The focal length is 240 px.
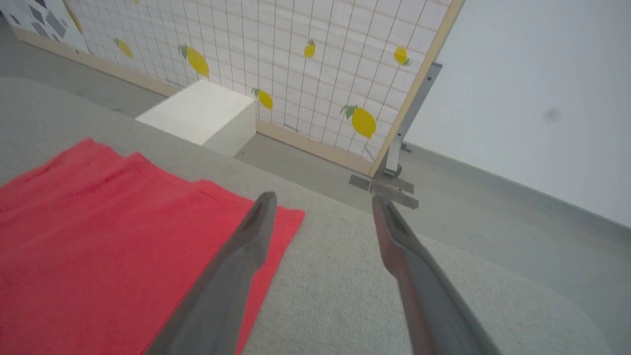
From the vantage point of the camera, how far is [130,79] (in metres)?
1.012

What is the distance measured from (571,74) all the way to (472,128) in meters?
0.282

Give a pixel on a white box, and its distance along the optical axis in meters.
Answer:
[201, 116], 0.733 meters

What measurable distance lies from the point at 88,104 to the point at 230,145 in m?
0.434

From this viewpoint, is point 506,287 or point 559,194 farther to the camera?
point 559,194

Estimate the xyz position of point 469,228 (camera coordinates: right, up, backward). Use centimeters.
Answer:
(53.5, -17.7, -82.4)

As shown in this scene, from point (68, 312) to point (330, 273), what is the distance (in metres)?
0.222

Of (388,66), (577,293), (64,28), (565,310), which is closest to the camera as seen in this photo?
(565,310)

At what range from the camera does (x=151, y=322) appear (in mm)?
190

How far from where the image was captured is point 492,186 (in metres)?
0.949

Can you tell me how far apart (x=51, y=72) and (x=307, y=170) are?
1215mm

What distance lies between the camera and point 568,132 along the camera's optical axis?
72.5 centimetres

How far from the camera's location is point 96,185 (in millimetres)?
264

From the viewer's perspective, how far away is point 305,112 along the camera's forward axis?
2.638 ft

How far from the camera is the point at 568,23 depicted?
1.865ft

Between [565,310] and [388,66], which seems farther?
[388,66]

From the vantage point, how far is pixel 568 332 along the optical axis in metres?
0.260

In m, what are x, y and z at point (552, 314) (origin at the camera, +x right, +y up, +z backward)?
(0.286, -0.165, -0.273)

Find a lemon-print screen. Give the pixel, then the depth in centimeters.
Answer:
(295,64), 70.6 centimeters
